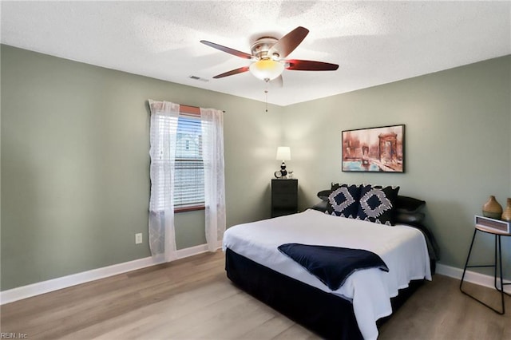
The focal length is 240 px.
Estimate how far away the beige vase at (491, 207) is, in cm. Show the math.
Opposite edges: (492, 195), (492, 218)
True size ≈ 23.2 cm
Size in pixels = 218 − 195 = 23 px
Depth = focal length × true size ÷ size in pixels = 240 × 23.2 ÷ 23 = 242.1 cm
